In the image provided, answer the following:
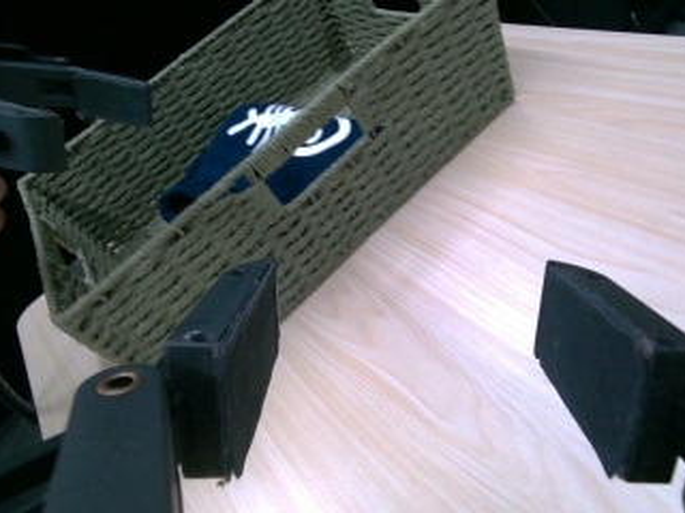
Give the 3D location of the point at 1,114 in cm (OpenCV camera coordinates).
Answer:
(-12.4, -5.2, 17.4)

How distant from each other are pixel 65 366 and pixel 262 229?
27.3 cm

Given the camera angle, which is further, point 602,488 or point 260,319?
point 602,488

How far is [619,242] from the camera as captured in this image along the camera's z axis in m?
0.286

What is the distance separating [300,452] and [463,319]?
0.133 metres

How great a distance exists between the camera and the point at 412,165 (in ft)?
1.227

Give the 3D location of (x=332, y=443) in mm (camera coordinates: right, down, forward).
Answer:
(-6, 115, 287)

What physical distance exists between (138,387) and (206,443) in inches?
0.54

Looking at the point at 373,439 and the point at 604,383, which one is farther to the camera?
the point at 373,439

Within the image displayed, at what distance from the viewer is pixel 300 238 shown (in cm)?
34.1

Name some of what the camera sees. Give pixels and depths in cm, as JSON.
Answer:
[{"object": "dark blue cloth", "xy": [296, 176], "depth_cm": 38.6}]

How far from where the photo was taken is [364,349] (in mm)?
318

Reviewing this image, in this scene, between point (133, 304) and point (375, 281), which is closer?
point (133, 304)

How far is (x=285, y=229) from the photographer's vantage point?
1.086ft

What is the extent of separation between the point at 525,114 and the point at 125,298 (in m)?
0.345

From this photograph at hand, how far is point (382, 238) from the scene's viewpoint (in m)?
0.376

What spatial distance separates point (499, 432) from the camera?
24.9cm

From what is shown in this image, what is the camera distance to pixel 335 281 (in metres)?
0.369
